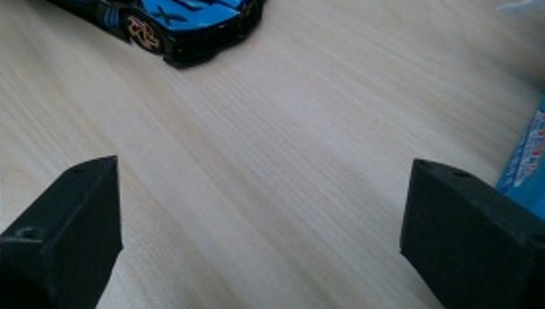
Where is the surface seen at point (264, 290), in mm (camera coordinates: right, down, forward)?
(-3, 41, 130)

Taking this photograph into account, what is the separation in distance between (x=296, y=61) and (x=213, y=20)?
1.48 inches

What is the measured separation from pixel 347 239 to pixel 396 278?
18 mm

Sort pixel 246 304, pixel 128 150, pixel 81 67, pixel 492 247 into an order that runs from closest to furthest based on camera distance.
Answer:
pixel 492 247, pixel 246 304, pixel 128 150, pixel 81 67

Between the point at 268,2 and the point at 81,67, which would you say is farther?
the point at 268,2

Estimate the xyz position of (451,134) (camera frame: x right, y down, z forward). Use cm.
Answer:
(6.3, -0.7, 16.1)

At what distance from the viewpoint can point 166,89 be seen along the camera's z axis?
16.9cm

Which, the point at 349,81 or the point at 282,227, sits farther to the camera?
the point at 349,81

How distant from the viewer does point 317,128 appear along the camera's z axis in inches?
6.33

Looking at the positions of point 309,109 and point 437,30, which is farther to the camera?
point 437,30

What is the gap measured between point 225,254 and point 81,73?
3.95 inches

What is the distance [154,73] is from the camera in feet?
0.568

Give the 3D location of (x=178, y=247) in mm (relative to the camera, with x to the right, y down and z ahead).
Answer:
(-31, 30, 135)

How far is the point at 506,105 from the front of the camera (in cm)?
16.8

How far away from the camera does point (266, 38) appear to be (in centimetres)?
18.5

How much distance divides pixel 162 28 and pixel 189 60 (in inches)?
0.69

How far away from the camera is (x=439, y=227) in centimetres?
9.0

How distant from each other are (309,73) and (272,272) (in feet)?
0.269

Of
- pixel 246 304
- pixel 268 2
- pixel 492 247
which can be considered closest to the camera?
pixel 492 247

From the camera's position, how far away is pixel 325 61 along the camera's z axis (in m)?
0.178

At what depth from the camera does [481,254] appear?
7.9 centimetres

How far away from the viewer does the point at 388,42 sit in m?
0.184

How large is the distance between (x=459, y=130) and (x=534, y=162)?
0.036 metres
